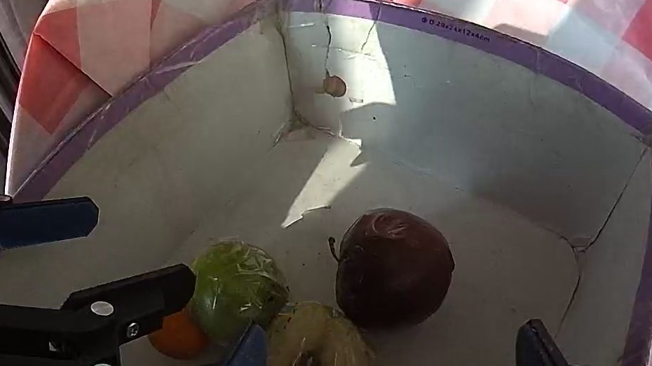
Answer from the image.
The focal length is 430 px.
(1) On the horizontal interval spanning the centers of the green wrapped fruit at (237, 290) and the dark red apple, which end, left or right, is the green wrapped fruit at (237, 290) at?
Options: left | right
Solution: left
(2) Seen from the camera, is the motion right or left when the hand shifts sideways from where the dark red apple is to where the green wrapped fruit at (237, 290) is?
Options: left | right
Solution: left
